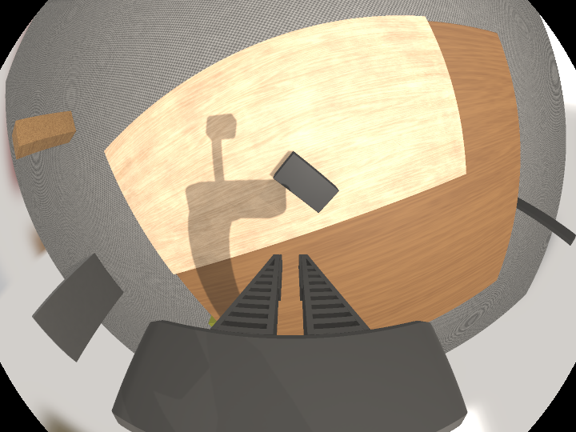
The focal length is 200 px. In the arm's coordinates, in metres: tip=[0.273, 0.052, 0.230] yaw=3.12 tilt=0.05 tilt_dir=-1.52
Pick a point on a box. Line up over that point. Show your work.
Box: pixel (306, 182)
Where the gripper would land: (290, 188)
Error right in the picture ≈ 0.022 m
Error up in the picture ≈ 0.018 m
Picture right, in the arm's axes = (cos(yaw), sin(yaw)) = (cos(3.12), sin(3.12)) = (-1.000, 0.022)
Picture up, in the arm's axes = (-sin(yaw), cos(yaw)) = (-0.022, -1.000)
Move = error right * picture right + error up * picture up = 0.022 * (-1.000, 0.022) + 0.018 * (-0.022, -1.000) = (-0.022, -0.018) m
Goal = tip + move = (0.273, 0.052) + (-0.022, -0.018) = (0.251, 0.034) m
Distance to move = sqrt((-0.022)^2 + (-0.018)^2) = 0.028 m
Already lined up (within 0.02 m)? 0.028 >= 0.02, so no
